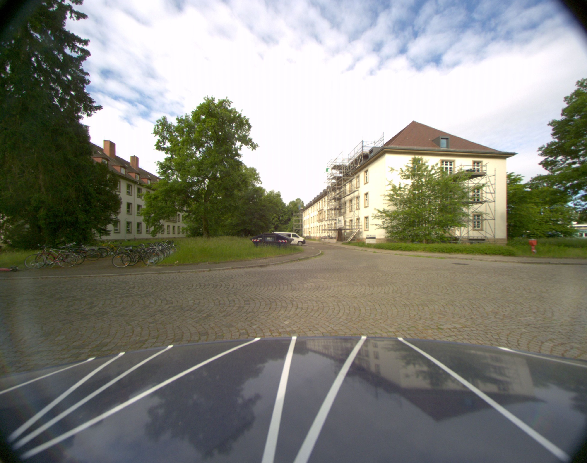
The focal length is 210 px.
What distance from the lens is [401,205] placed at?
2139cm

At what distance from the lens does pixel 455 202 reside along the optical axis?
758 inches

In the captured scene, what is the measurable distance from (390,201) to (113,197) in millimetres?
27861

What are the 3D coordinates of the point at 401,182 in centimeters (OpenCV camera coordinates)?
(1316, -639, 2547)

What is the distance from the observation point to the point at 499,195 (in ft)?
88.5

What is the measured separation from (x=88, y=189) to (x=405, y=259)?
2285cm

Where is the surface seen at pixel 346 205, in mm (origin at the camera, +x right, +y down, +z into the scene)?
(9750, -5390, 38645)

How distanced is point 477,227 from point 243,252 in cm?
2713

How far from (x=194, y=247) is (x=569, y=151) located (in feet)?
113

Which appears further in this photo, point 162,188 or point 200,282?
point 162,188

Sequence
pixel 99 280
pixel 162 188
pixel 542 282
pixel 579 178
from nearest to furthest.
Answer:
pixel 542 282
pixel 99 280
pixel 579 178
pixel 162 188

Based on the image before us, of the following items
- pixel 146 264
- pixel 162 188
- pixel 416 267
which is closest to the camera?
pixel 416 267

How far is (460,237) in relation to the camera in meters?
22.9

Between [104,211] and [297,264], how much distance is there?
1935 cm

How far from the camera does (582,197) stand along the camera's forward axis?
17.5 meters

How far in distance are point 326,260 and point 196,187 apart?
91.9ft

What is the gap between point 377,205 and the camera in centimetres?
2738

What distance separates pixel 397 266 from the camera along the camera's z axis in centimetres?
1051

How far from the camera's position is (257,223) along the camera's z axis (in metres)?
46.0

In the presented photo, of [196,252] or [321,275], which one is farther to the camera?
[196,252]

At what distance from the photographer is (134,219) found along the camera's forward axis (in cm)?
3922

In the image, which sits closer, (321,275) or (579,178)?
(321,275)

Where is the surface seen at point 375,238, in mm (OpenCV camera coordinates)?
(9866, 594, 25190)
